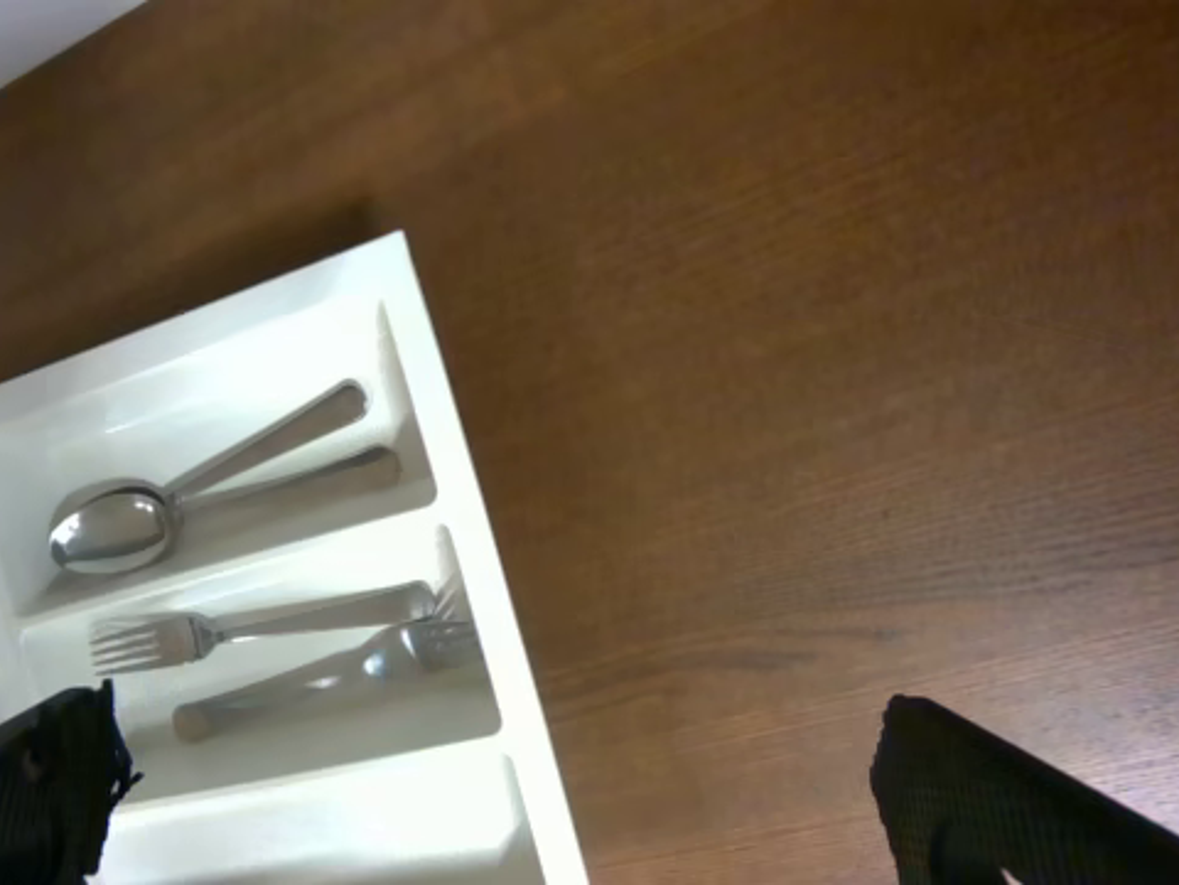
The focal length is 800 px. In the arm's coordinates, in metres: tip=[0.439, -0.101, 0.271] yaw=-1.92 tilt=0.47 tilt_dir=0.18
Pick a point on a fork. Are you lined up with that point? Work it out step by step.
Fork: pixel (168, 640)
Where the gripper would land: (647, 503)
Offset right in the image ≈ -0.250 m
Offset up in the image ≈ -0.080 m
Image right, in the arm's axes = (cos(yaw), sin(yaw)) = (cos(-1.92), sin(-1.92)) = (-0.342, -0.940)
Image up, in the arm's axes = (-sin(yaw), cos(yaw)) = (0.940, -0.342)
Move = offset right × image right + offset up × image up = -0.250 × (-0.342, -0.940) + (-0.080) × (0.940, -0.342) = (0.010, 0.262) m
Goal = tip + move = (0.439, -0.101) + (0.010, 0.262) = (0.449, 0.161) m
Distance to move = √(0.010² + 0.262²) = 0.262 m
Lined up (within 0.02 m)? 0.262 ≥ 0.02, so no
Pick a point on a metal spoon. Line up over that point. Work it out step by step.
Metal spoon: pixel (119, 517)
Where the gripper would land: (647, 503)
Offset right in the image ≈ -0.270 m
Offset up in the image ≈ -0.014 m
Image right, in the arm's axes = (cos(yaw), sin(yaw)) = (cos(-1.92), sin(-1.92)) = (-0.342, -0.940)
Image up, in the arm's axes = (-sin(yaw), cos(yaw)) = (0.940, -0.342)
Move = offset right × image right + offset up × image up = -0.270 × (-0.342, -0.940) + (-0.014) × (0.940, -0.342) = (0.079, 0.259) m
Goal = tip + move = (0.439, -0.101) + (0.079, 0.259) = (0.518, 0.158) m
Distance to move = √(0.079² + 0.259²) = 0.271 m
Lined up before the move (within 0.02 m)? 0.271 ≥ 0.02, so no
